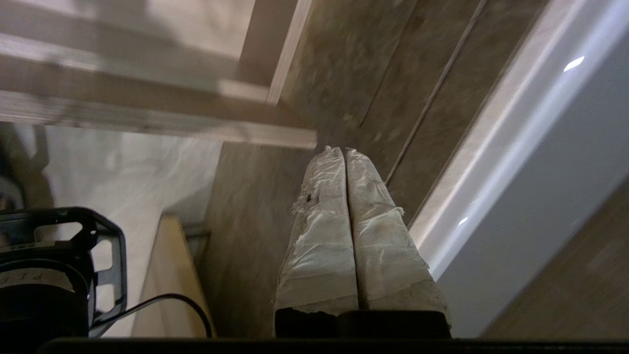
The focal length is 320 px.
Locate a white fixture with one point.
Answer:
[535, 162]

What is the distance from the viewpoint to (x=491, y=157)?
0.37 metres

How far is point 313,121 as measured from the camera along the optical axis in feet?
1.82
